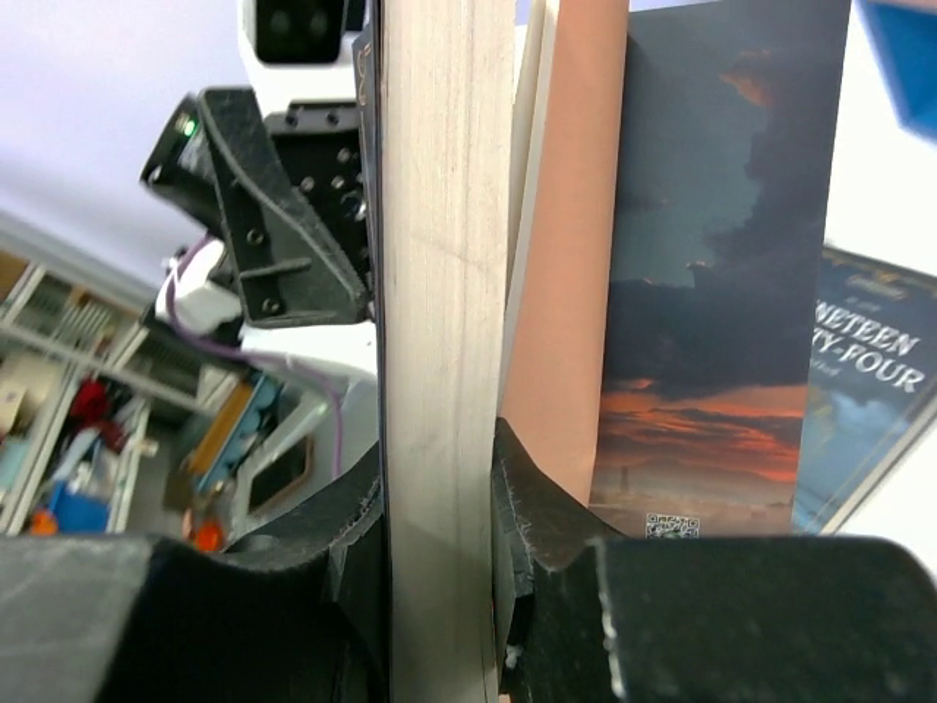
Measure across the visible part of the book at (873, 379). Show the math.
Physical size ≈ 16.4 cm
Opposite edges: (860, 504), (886, 264)
Apparent size = √((886 − 860)² + (504 − 264)²) = 241 px
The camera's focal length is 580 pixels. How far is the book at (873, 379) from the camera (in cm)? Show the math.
Depth = focal length × physical size / apparent size = 580 × 16.4 / 241 = 39.5 cm
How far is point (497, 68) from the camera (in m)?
0.085
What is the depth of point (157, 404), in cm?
337.4
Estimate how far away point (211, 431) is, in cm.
316.9
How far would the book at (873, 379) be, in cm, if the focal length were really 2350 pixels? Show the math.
Depth = focal length × physical size / apparent size = 2350 × 16.4 / 241 = 159.9 cm
